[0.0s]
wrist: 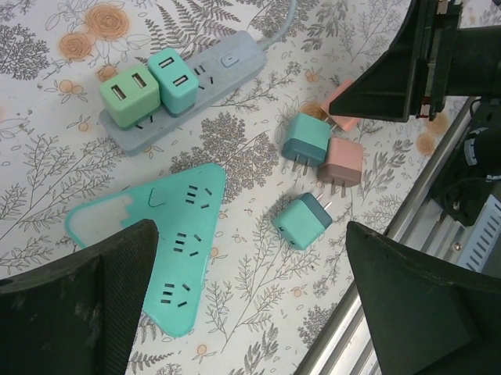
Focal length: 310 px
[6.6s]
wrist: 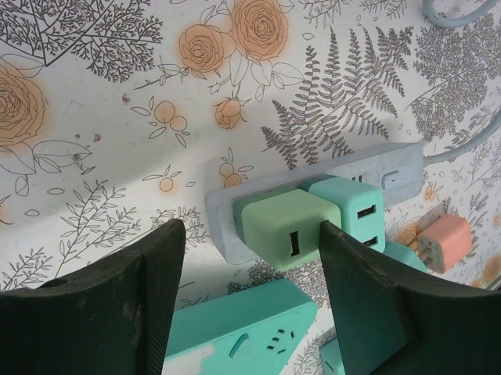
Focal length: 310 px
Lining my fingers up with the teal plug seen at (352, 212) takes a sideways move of 2.0 inches right.
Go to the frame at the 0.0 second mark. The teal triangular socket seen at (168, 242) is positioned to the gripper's left.
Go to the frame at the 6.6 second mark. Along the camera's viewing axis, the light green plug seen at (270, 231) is 5.4 inches out.
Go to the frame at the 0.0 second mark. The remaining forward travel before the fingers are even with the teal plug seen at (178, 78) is 5.5 inches.
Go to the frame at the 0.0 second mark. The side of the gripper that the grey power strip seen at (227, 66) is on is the left.
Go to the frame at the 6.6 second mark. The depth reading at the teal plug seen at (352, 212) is 6.0 inches.
